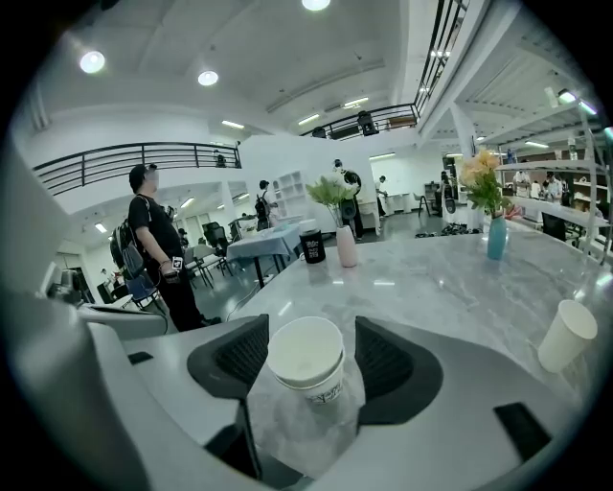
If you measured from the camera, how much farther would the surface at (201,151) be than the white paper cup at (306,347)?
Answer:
9.4 feet.
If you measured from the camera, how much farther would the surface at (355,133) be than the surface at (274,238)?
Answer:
8.9 feet.
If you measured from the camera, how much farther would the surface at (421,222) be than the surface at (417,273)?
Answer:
9.5 feet.
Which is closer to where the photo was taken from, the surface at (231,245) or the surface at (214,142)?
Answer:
The surface at (231,245).
